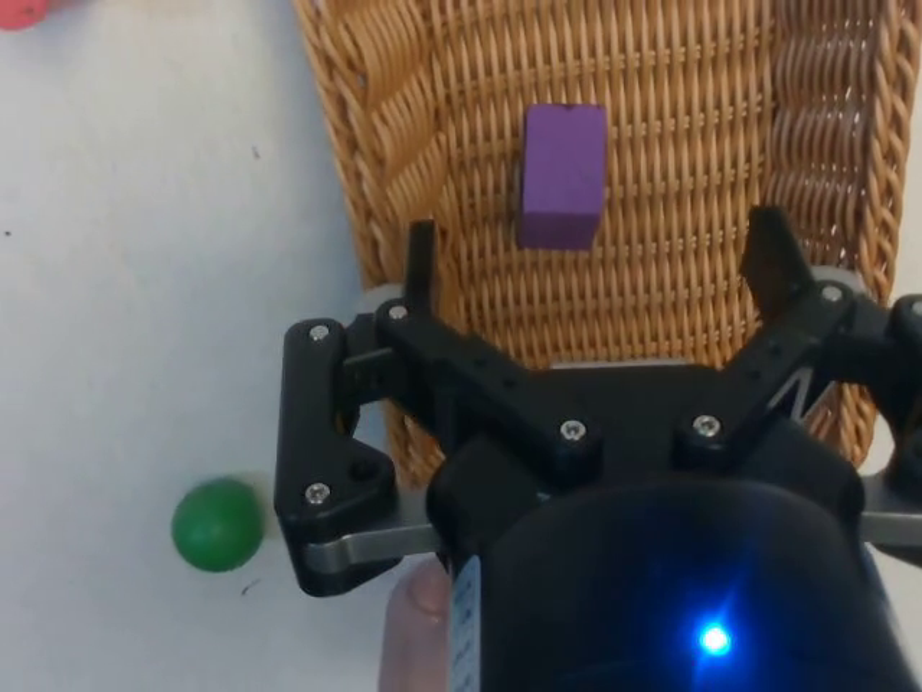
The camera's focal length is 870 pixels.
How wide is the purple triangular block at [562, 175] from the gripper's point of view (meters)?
It's about 0.032 meters across.

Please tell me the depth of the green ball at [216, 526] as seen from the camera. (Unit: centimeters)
About 41.7 centimeters.

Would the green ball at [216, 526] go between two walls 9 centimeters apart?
yes

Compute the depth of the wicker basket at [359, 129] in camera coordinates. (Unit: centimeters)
Maybe 28.8 centimeters.

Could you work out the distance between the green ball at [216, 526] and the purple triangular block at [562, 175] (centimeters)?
Close to 23.2 centimeters.

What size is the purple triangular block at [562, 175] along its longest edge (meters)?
Maybe 0.057 meters.

